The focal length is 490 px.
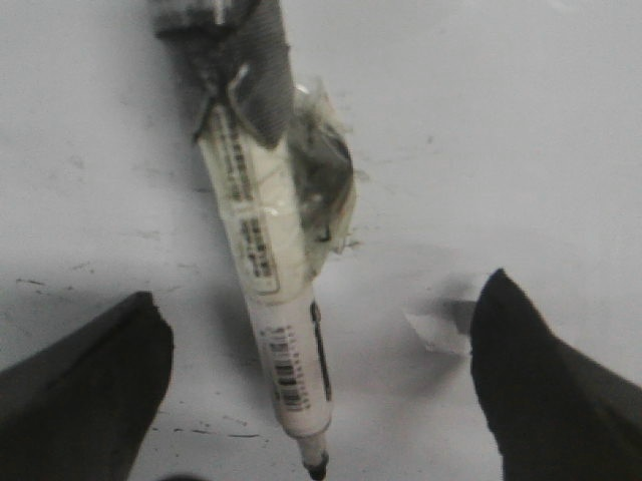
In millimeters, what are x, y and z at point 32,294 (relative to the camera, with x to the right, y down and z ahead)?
(-79, 21, 135)

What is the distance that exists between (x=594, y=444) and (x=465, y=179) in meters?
0.063

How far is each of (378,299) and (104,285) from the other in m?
0.074

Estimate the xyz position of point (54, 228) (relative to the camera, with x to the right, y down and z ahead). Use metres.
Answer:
(-0.068, 0.003, 0.126)

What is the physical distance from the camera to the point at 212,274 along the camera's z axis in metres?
0.131

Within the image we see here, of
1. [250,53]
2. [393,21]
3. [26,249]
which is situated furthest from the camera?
[26,249]

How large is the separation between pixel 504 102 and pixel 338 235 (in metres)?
0.048

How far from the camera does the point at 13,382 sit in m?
0.073

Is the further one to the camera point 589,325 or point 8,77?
point 589,325

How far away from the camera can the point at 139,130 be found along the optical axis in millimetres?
115

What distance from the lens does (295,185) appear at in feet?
0.326

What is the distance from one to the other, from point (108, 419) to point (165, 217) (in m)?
0.050

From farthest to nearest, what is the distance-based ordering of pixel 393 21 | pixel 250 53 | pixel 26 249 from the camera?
1. pixel 26 249
2. pixel 393 21
3. pixel 250 53

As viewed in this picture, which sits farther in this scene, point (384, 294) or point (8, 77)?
point (384, 294)

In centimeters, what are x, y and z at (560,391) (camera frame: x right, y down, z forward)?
(3.9, 2.8, 8.1)

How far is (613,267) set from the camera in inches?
5.02

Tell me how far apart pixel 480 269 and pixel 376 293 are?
2.8 centimetres

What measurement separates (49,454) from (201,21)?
0.068 m

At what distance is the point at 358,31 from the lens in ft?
0.343

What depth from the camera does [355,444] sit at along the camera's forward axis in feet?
0.515

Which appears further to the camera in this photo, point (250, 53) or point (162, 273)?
point (162, 273)

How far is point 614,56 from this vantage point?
106 mm

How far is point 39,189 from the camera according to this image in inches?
4.79
